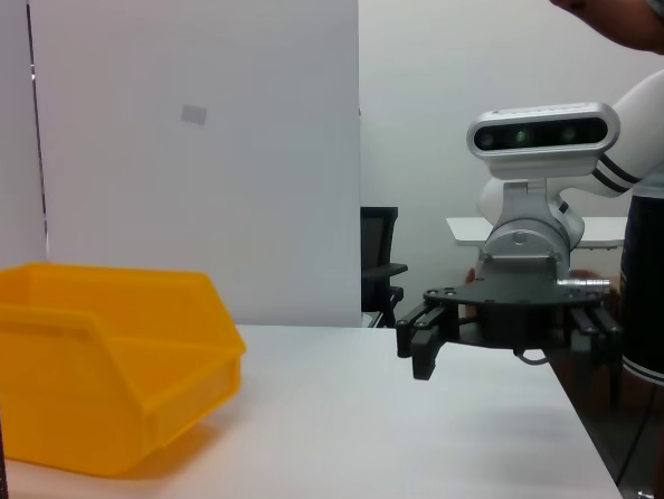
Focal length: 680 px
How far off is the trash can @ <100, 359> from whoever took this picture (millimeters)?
Somewhere near 434 millimeters.
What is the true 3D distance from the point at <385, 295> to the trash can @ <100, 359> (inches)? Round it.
approx 55 inches
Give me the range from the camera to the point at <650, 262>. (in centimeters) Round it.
The camera is 116 centimeters from the point at <650, 262>.
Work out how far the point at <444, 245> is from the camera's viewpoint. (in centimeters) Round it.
It's about 276 centimeters away.
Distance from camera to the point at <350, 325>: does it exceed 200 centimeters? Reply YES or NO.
NO.
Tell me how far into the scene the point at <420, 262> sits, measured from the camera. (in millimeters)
The depth is 2785 millimeters.
